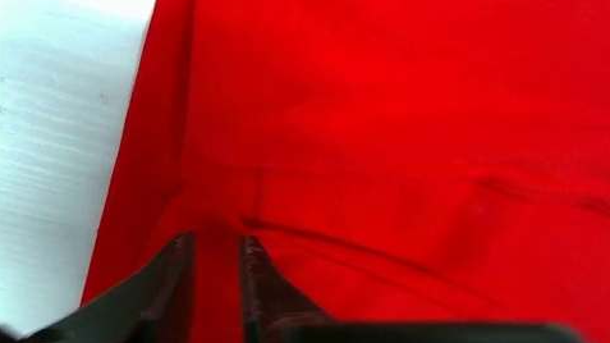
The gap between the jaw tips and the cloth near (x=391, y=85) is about 7.4 cm.
